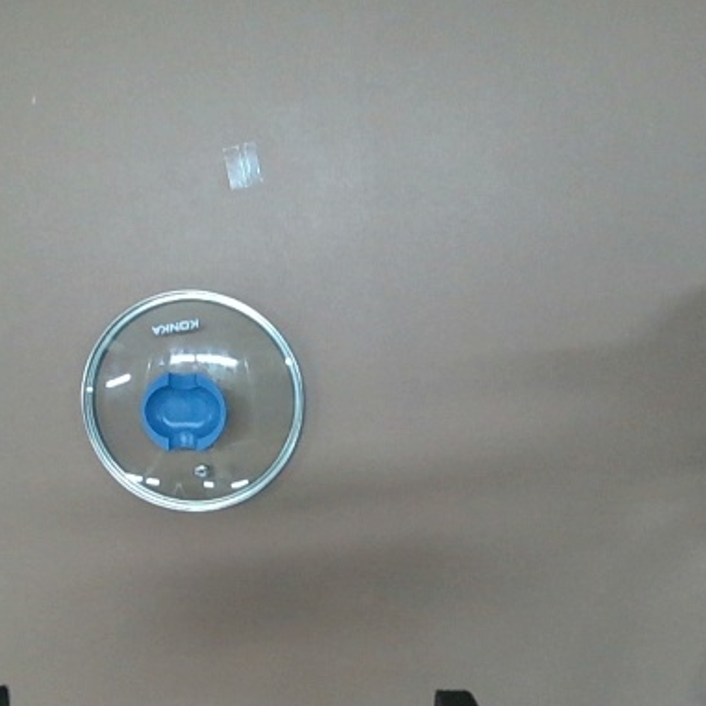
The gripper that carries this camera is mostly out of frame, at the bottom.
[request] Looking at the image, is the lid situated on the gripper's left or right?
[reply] left
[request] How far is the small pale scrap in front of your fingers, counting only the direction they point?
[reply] 38.6 centimeters
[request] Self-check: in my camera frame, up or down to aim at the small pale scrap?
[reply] up
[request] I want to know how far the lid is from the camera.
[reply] 51.0 centimeters
